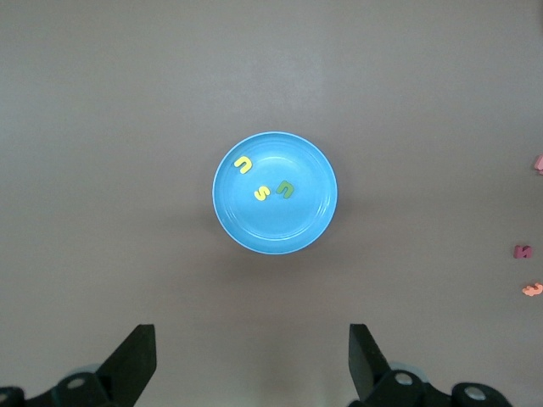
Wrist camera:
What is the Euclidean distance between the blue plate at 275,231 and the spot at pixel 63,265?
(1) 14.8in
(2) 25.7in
1
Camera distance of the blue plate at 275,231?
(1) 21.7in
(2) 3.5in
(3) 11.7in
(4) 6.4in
1
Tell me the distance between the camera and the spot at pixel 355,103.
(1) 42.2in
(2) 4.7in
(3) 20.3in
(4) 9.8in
3
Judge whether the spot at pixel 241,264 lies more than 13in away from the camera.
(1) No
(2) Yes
2
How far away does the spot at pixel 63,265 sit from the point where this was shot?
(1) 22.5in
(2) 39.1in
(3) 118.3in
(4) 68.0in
1
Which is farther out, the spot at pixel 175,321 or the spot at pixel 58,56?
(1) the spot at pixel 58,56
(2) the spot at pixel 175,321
2
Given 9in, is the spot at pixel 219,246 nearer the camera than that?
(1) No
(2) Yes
1
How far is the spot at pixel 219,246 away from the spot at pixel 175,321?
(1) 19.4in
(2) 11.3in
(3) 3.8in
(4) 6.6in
4
